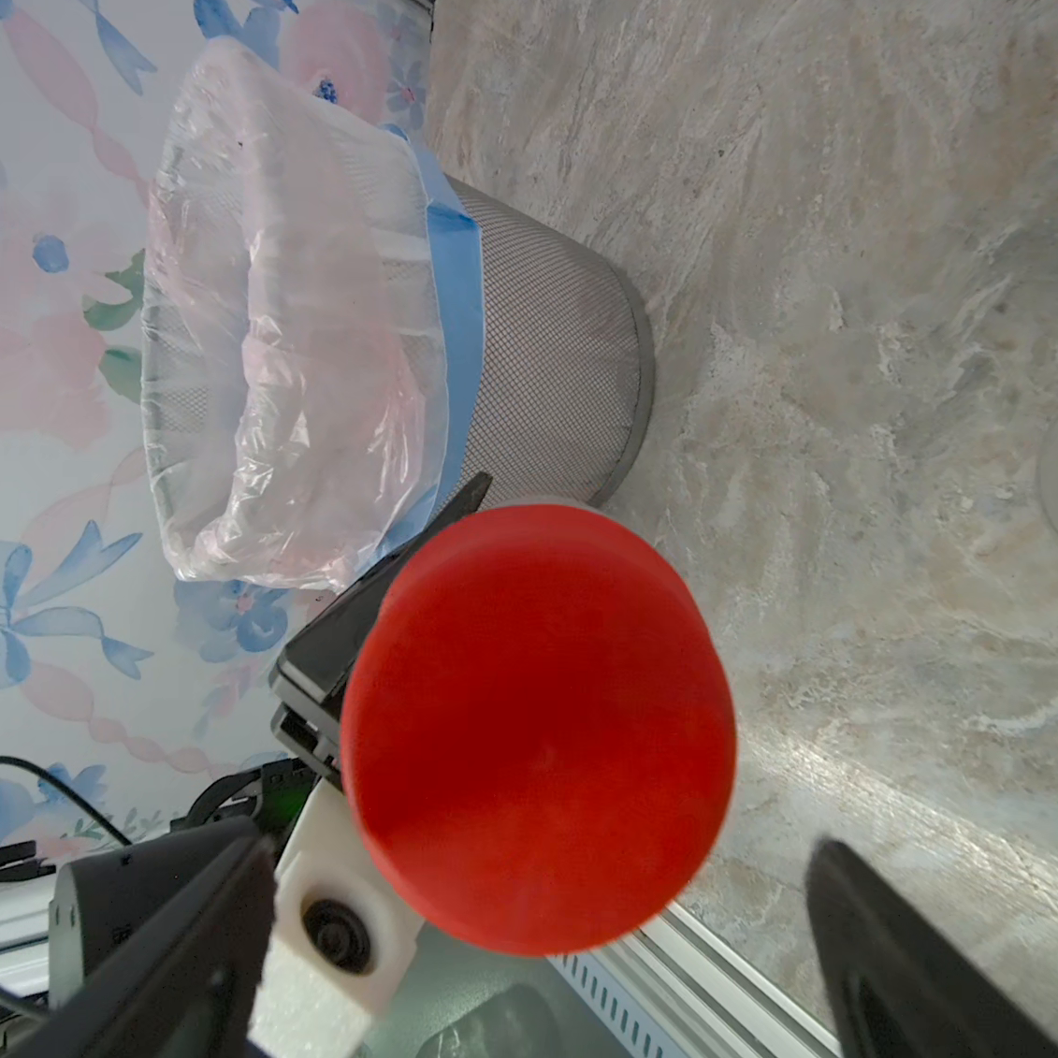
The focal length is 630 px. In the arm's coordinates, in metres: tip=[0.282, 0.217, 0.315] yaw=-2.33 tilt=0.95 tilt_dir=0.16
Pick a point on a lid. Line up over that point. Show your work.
Lid: at (535, 730)
Spot straight below the gripper: (555, 871)
Offset right in the image ≈ -0.001 m
Offset up in the image ≈ 0.020 m
Image right, in the arm's axes = (cos(yaw), sin(yaw)) = (cos(-2.33), sin(-2.33)) = (-0.688, -0.725)
Image up, in the arm's axes = (-sin(yaw), cos(yaw)) = (0.725, -0.688)
Move = offset right × image right + offset up × image up = -0.001 × (-0.688, -0.725) + 0.020 × (0.725, -0.688) = (0.015, -0.013) m
Target = tip + move = (0.282, 0.217) + (0.015, -0.013) = (0.297, 0.204) m
Length of the move = √(0.015² + (-0.013)²) = 0.01985 m
Lined up before moving (within 0.02 m)? 0.01985 < 0.02, so yes
